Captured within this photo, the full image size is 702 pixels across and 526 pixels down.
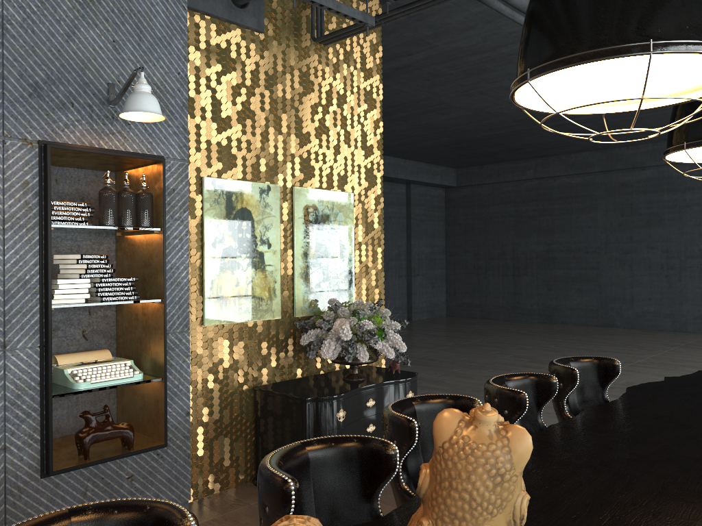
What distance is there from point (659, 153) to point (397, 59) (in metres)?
8.71

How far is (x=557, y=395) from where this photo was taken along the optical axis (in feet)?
11.2

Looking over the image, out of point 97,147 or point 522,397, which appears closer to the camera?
point 522,397

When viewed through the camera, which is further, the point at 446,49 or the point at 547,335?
the point at 547,335

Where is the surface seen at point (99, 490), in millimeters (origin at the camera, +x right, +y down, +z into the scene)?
(-1470, 1365, 3546)

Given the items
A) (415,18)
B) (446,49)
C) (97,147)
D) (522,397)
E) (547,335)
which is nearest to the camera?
(522,397)

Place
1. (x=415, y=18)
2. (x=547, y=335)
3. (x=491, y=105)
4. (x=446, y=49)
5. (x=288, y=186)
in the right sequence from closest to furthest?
(x=288, y=186), (x=415, y=18), (x=446, y=49), (x=491, y=105), (x=547, y=335)

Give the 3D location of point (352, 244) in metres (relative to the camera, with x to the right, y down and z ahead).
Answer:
(0.01, -0.11, 5.48)

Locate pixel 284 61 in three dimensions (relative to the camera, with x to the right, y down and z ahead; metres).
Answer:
(-0.54, -1.60, 4.96)

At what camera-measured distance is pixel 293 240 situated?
16.4ft

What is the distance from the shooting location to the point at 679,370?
908 cm

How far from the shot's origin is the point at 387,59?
798cm

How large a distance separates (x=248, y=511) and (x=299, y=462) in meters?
2.49

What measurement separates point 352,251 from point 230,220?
1.34 metres

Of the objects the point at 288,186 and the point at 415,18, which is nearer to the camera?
the point at 288,186

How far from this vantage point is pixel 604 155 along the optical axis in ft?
48.3

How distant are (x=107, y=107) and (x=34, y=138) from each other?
0.48 m

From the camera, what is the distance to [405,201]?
17.0 metres

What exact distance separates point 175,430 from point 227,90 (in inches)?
96.7

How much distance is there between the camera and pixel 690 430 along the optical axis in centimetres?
270

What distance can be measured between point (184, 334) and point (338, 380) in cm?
143

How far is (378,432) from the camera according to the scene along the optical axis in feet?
15.6

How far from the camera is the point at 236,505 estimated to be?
13.9ft
